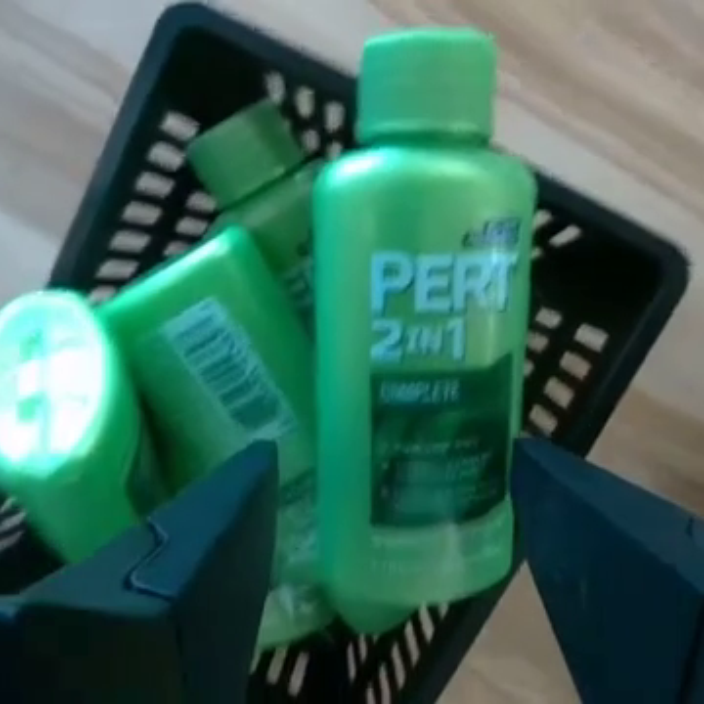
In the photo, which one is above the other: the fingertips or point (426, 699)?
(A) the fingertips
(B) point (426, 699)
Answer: A
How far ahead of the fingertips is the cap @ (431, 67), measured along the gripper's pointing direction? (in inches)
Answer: 0.3 in
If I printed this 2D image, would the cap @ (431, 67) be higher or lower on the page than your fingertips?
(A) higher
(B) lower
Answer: A
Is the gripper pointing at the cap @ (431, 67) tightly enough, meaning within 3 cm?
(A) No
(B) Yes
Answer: A
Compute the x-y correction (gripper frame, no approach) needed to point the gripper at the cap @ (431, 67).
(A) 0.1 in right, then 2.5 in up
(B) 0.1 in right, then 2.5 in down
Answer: A
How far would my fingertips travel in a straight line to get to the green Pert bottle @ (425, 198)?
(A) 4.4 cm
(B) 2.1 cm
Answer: A
